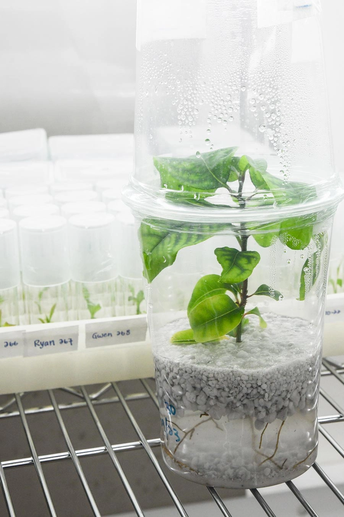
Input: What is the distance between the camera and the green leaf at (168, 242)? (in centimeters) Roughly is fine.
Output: 41
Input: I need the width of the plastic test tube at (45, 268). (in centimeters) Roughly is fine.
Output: 3
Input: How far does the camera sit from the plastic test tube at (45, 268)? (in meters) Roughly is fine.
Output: 0.51
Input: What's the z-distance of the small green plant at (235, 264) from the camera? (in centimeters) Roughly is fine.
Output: 39
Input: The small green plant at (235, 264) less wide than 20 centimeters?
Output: Yes.
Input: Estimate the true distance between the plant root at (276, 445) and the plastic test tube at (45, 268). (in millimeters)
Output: 176
